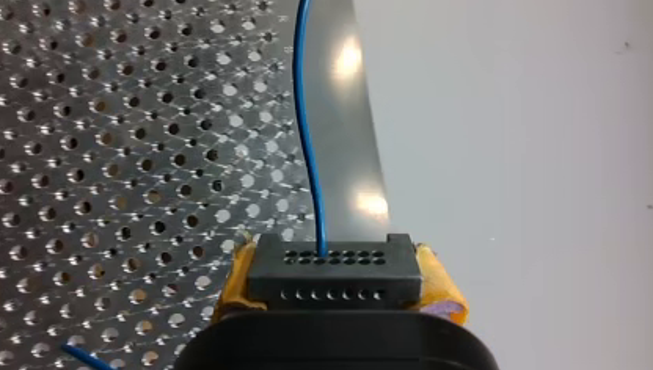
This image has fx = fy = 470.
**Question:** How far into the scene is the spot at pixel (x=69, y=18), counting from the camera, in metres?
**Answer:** Roughly 0.287 metres.

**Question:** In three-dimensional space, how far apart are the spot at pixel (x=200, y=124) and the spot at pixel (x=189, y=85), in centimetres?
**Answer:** Roughly 2.5 centimetres.

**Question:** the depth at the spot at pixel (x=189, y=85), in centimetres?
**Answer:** Roughly 30.0 centimetres.

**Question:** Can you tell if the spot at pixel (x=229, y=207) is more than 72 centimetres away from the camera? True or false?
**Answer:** False.

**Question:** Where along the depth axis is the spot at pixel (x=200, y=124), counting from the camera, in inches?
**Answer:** Roughly 11.9 inches.

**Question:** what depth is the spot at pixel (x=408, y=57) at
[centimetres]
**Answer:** Roughly 34.1 centimetres.

